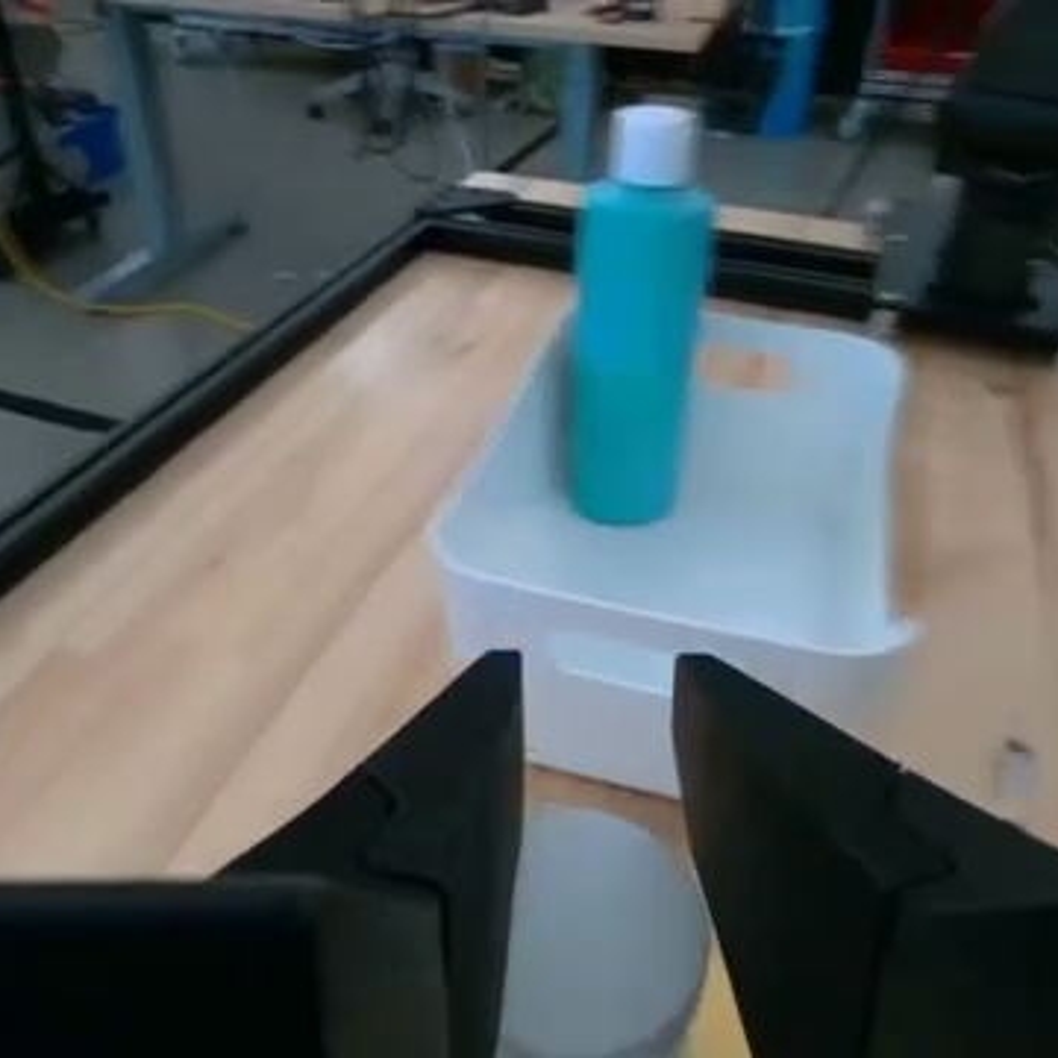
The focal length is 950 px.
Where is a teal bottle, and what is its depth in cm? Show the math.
Pixel: (633, 318)
Endpoints: (617, 525), (657, 104)
Size in the image = √((657 − 617)² + (525 − 104)²) = 423 px
Actual size ≈ 16.4 cm
Depth = focal length × actual size / size in the image = 950 × 16.4 / 423 = 36.8 cm
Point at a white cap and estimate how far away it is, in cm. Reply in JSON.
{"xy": [583, 938], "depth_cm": 9.1}
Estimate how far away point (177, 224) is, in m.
2.764
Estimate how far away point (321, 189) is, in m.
3.334
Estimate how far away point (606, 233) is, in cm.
33.9
